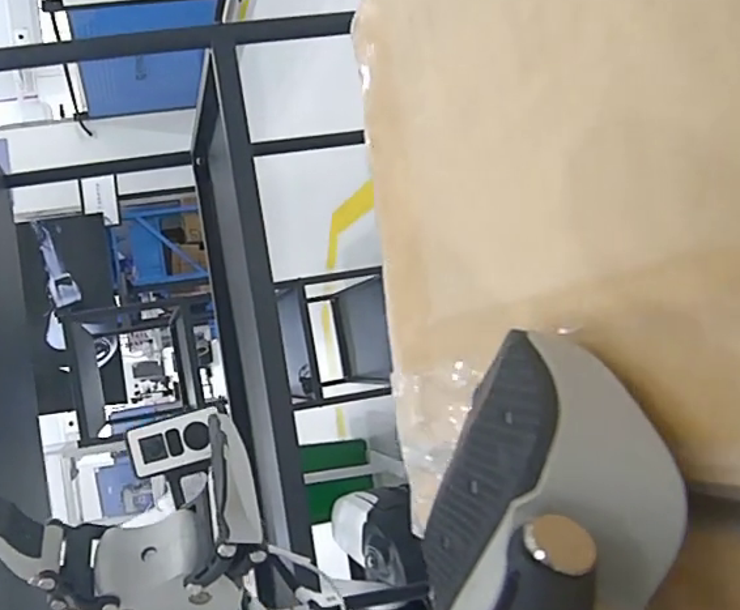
Question: Compute the depth of the point at (596,583) in camera coordinates. Use centimeters. Format: JSON
Answer: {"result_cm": 8.2}

Question: For this image, determine the depth of the point at (531,102). Use centimeters. Format: JSON
Answer: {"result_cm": 10.9}

Question: In the actual world, the point at (667,545) is how far from the point at (532,566)? Use centimeters. Format: JSON
Answer: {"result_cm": 1.8}

Question: How much distance separates the camera from the point at (200,597)? Use centimeters. Format: JSON
Answer: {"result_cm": 28.9}

Question: how far is the point at (531,102) from the point at (596,583) in real life
Use centimeters. Format: JSON
Answer: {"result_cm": 7.0}

